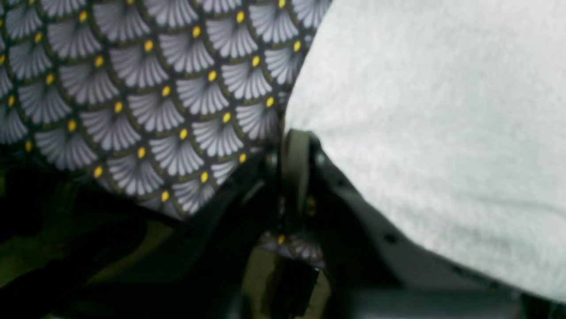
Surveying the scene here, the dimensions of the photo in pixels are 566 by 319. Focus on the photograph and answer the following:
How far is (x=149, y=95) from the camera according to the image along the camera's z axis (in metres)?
0.142

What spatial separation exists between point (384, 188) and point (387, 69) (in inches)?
2.92

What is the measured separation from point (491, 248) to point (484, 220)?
0.018 metres

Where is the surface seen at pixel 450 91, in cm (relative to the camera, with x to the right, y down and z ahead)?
(10.5, -4.5, 15.3)

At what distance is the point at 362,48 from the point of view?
148 millimetres

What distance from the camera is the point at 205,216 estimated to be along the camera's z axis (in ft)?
0.228

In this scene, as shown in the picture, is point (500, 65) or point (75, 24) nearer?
point (75, 24)

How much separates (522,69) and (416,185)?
0.105 meters

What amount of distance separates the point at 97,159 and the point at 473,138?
0.231m

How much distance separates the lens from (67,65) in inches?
5.29

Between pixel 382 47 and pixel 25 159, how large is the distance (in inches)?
8.66

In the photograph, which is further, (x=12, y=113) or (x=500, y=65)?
(x=500, y=65)

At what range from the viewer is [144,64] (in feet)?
0.460

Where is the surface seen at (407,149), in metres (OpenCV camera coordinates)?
(0.075, -0.007, 0.149)

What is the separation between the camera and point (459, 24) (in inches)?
5.99

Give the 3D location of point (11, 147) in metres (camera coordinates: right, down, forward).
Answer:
(-0.155, -0.008, 0.132)

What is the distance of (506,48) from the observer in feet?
0.503

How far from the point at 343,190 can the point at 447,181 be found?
106 millimetres

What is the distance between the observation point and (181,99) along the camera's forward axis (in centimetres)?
14.5

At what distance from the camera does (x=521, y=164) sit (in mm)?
154
